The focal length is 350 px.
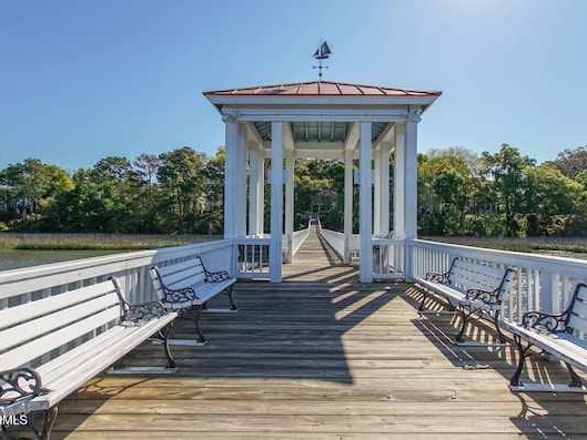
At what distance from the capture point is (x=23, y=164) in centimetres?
4949

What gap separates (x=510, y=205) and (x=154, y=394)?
133ft

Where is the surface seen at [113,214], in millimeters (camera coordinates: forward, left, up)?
(41665, 21098, 659)

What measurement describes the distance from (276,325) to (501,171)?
39186mm

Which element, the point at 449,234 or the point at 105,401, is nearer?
the point at 105,401

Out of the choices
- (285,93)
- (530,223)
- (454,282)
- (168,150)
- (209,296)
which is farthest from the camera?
(168,150)

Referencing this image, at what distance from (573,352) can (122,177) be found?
52437 mm

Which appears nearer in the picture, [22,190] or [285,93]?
[285,93]

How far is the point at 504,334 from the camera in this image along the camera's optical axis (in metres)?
3.44

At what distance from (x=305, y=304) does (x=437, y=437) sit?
301 centimetres

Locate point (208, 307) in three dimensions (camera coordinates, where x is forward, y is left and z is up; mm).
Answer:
(4469, 1080, -1109)

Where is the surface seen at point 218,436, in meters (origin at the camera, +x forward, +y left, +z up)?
(1.74, 0.37, -1.07)

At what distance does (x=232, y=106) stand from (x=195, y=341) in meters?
4.26

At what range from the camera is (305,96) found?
233 inches

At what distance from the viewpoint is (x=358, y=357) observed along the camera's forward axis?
2813mm

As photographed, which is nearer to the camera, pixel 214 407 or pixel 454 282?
pixel 214 407

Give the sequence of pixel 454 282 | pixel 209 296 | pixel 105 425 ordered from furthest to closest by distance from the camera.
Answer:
pixel 454 282, pixel 209 296, pixel 105 425

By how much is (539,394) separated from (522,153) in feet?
132

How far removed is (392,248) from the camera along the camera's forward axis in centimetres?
685

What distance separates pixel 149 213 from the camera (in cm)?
4159

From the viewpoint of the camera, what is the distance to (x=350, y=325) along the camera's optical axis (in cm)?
373

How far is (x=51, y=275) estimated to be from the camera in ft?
6.72

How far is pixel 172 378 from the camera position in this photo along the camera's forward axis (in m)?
2.42
